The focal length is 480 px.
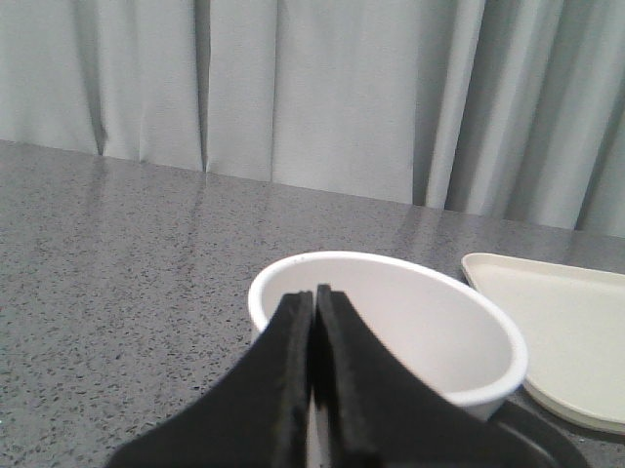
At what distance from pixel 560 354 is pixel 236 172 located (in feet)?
1.441

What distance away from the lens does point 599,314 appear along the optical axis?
0.389m

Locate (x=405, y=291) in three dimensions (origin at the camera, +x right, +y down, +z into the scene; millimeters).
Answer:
(40, 34, 209)

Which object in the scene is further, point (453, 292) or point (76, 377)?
point (76, 377)

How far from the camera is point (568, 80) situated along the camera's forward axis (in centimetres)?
60.6

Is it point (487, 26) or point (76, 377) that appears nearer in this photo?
point (76, 377)

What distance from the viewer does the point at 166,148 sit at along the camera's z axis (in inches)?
24.88

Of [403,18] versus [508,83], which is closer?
[403,18]

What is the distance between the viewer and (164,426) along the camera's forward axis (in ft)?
0.201

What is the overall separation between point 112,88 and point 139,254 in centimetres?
33.0

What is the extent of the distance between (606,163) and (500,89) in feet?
0.611

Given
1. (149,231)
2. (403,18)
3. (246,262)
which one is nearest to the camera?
(246,262)

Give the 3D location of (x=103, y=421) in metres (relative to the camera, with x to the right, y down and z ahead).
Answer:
(-0.094, 0.093, 0.215)

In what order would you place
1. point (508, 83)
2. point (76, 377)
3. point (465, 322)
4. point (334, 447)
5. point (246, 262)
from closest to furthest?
point (334, 447) → point (465, 322) → point (76, 377) → point (246, 262) → point (508, 83)

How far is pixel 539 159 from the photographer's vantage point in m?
0.644

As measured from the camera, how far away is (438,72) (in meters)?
0.601

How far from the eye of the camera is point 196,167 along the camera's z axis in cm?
63.8

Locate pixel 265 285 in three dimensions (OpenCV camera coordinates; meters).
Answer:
(-0.018, 0.027, 0.174)

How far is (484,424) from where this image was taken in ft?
0.206

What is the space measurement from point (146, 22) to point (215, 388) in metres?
0.594

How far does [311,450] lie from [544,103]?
0.630 meters

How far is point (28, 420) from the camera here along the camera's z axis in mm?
209

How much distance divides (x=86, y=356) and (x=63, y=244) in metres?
0.153
